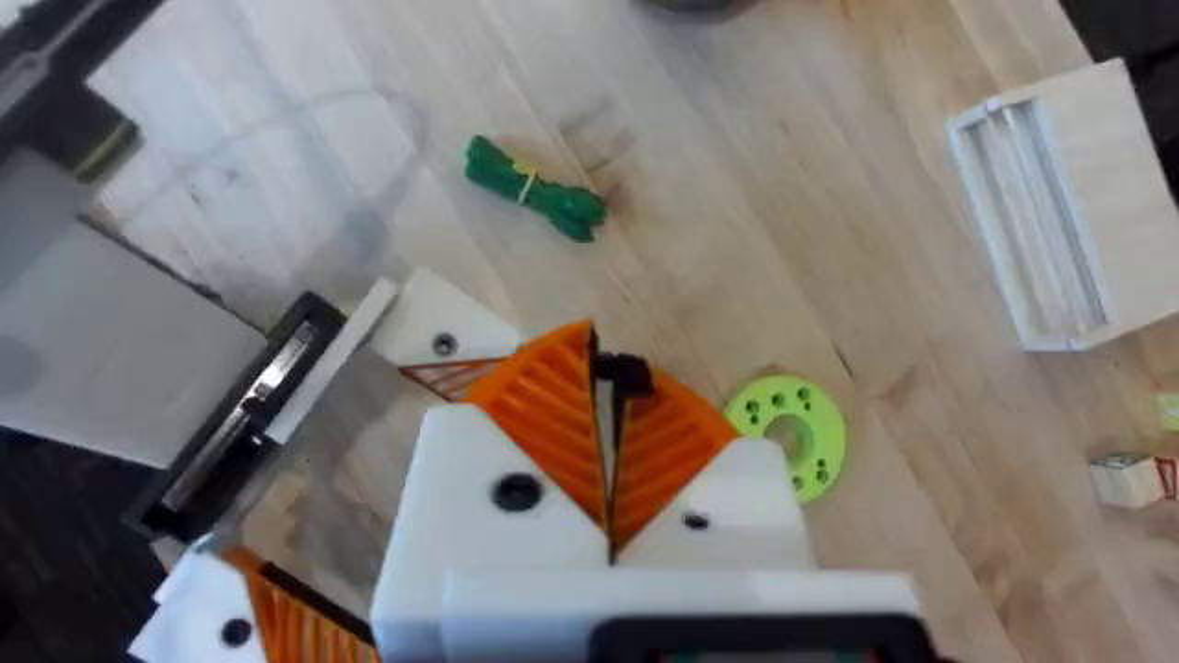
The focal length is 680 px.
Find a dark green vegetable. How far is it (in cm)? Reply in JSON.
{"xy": [535, 185], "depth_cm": 44.0}
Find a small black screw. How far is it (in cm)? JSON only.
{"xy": [627, 378], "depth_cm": 18.1}
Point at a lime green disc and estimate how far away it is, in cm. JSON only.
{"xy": [800, 431], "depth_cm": 47.3}
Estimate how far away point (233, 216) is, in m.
0.432
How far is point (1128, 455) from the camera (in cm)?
51.4
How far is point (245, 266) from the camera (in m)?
0.431
